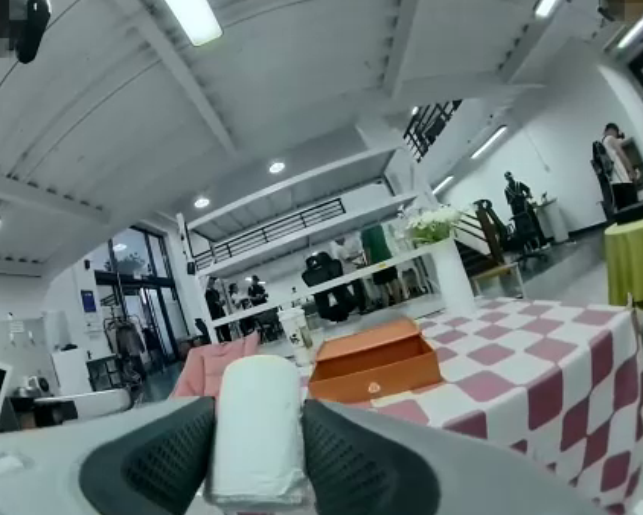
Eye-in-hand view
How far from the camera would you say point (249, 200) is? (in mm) I'd say 1742 mm.
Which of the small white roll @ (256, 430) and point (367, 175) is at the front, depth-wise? The small white roll @ (256, 430) is nearer.
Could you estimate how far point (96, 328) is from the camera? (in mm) It's 2901 mm away.
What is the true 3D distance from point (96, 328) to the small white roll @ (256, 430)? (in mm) approx 5184 mm
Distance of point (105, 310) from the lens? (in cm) 334.0 cm, roughly.
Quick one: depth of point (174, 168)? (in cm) Maybe 225.6 cm.
